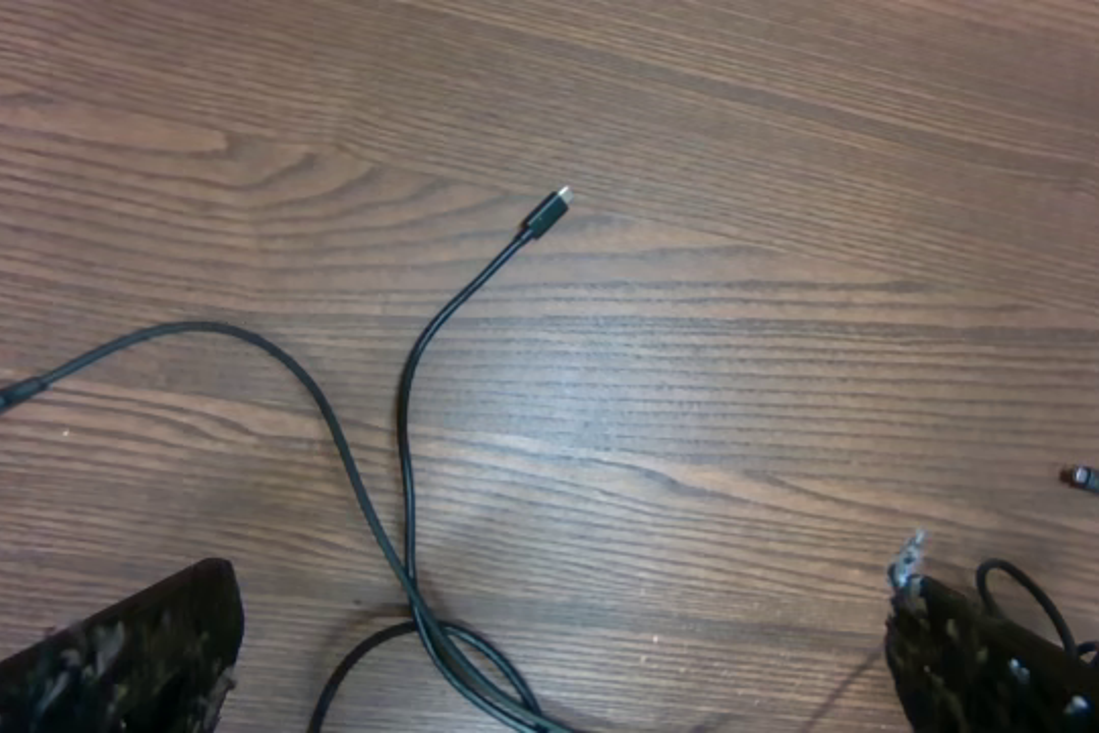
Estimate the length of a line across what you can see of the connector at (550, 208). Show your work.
Physical span ≈ 3.4 cm
Edges: (524, 235), (569, 190)
Span in pixels = √((569 − 524)² + (235 − 190)²) = 64 px
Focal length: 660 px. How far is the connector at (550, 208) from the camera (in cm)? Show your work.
Depth = focal length × physical span / span in pixels = 660 × 3.4 / 64 = 35.1 cm
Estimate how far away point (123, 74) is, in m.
0.302
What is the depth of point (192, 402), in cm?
28.6
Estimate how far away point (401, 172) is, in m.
0.322
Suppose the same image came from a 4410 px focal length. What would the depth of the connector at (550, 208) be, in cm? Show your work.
Depth = focal length × physical span / span in pixels = 4410 × 3.4 / 64 = 234.3 cm
